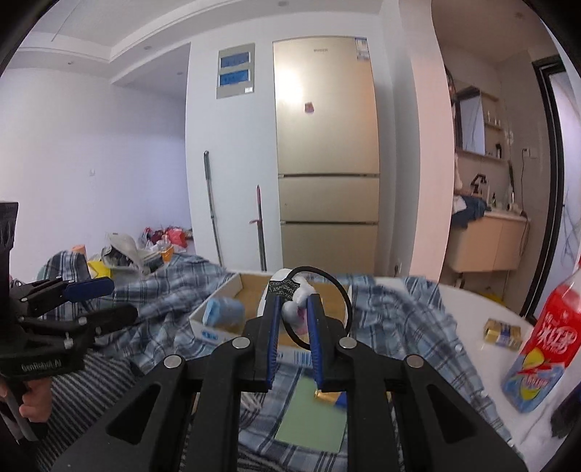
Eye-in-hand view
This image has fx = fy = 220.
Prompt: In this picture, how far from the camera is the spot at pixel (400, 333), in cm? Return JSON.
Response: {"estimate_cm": 30.7}

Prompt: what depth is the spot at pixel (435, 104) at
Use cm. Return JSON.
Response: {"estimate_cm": 88.6}

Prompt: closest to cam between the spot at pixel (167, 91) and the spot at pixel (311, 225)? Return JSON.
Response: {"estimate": "spot at pixel (311, 225)"}

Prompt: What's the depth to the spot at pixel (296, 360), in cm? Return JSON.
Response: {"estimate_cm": 27.5}

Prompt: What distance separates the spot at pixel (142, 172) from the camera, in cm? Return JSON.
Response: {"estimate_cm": 252.0}

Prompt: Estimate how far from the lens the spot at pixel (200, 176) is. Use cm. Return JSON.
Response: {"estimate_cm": 173.0}

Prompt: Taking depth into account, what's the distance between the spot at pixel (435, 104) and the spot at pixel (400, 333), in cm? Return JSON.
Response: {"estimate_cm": 127.9}

